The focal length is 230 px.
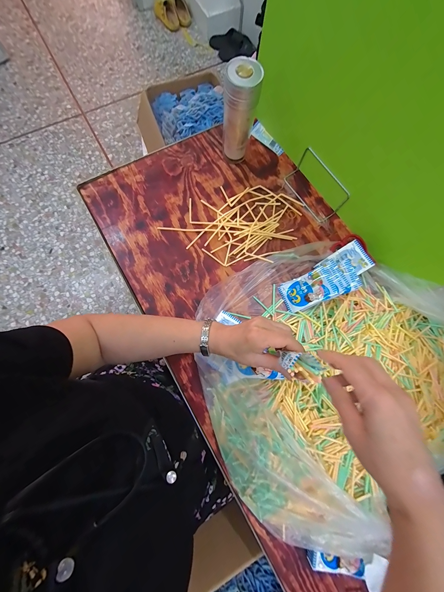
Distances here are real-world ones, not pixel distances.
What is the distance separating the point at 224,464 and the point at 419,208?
2.434 feet

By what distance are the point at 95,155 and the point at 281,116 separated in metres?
1.076

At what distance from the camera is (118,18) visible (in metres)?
1.277

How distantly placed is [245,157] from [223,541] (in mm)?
886

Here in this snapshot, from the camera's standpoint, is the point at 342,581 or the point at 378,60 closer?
the point at 342,581

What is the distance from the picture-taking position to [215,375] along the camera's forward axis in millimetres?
477

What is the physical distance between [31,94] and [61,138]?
12.31 inches

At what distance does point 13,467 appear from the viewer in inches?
6.46

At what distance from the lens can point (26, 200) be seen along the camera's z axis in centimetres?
120.7

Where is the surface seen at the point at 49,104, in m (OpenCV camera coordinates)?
(-0.944, -1.047, 1.276)

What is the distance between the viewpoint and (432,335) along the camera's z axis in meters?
0.515

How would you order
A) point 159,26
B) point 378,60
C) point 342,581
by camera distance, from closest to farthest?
point 342,581, point 378,60, point 159,26

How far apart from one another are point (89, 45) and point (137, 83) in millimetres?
313

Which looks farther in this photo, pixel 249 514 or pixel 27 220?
pixel 27 220

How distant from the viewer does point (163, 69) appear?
1290 millimetres

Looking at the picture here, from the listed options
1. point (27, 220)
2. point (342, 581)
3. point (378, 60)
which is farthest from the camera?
point (27, 220)

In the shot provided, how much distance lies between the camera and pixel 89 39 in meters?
1.247

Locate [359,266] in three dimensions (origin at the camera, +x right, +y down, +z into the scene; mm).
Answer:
(300, -65, 510)

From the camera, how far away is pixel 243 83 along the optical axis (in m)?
0.409

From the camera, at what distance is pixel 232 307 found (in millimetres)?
508

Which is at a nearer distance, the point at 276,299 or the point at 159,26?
the point at 276,299

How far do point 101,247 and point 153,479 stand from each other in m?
1.151

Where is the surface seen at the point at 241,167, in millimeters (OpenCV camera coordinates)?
(49, -318, 578)
